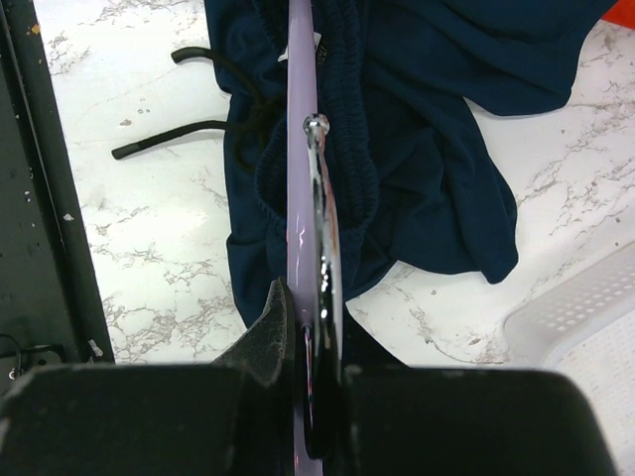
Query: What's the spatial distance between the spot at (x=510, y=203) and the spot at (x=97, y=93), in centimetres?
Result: A string stretched from the spot at (x=510, y=203) to the spot at (x=97, y=93) would measure 37.7 centimetres.
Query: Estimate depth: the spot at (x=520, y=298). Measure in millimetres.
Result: The depth of the spot at (x=520, y=298) is 416 millimetres.
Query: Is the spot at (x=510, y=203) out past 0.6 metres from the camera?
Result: no
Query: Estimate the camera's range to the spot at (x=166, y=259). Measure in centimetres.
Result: The distance between the lens and the spot at (x=166, y=259) is 33.6 centimetres.
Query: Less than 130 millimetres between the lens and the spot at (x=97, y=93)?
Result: no
